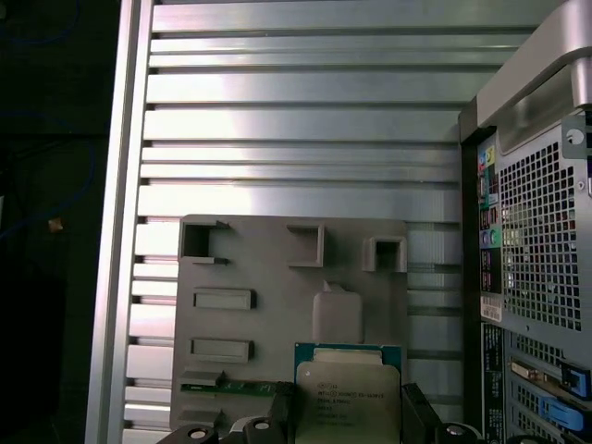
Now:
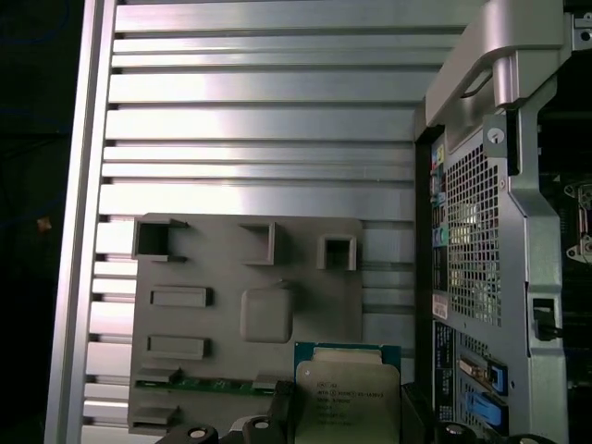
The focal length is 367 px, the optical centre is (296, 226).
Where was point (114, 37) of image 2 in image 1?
[151, 37]
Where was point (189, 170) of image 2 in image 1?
[229, 171]
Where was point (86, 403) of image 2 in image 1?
[127, 407]
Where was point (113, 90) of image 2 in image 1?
[150, 90]
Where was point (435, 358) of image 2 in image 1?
[484, 361]
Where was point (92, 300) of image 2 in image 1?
[131, 302]
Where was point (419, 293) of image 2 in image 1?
[466, 295]
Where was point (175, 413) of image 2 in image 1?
[219, 417]
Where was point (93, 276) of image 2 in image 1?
[133, 278]
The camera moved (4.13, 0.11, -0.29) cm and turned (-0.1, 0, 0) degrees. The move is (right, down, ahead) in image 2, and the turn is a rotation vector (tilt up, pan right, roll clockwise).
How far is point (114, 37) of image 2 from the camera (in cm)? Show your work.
In image 1: (151, 37)
Lens distortion: small
Without the rotation = (151, 37) rotated by (0.1, 0, 0) degrees = (151, 36)
Parallax in x = 151 - 114 = 37 px
Pixels from centre = 151 - 296 = -145 px
Depth = (focal length · move right - pixels from centre · move ahead) / parallax = (367 · 4.13 - (-145) · (-0.29)) / 37 = (1515.71 - 42.05) / 37 = 1473.66 / 37 = 39.8 cm
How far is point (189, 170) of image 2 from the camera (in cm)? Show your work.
In image 1: (229, 171)
Lens distortion: small
Without the rotation = (229, 171) rotated by (0.1, 0, 0) degrees = (229, 170)
Parallax in x = 229 - 189 = 40 px
Pixels from centre = 229 - 296 = -67 px
Depth = (focal length · move right - pixels from centre · move ahead) / parallax = (367 · 4.13 - (-67) · (-0.29)) / 40 = (1515.71 - 19.43) / 40 = 1496.28 / 40 = 37.4 cm
